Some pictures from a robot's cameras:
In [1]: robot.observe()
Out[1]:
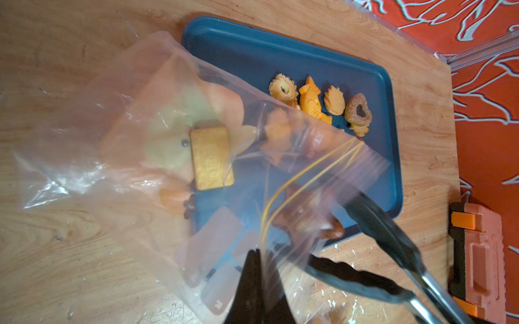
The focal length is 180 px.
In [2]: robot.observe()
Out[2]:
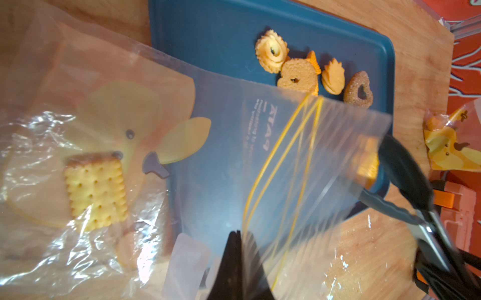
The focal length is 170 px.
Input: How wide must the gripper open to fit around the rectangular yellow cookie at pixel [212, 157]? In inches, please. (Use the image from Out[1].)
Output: That'd be about 1.5 inches.
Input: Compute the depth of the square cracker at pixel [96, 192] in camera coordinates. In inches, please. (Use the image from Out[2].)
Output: Roughly 4.9 inches from the viewpoint.
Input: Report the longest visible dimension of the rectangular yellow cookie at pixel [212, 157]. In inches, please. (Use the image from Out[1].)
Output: 2.4 inches or so.
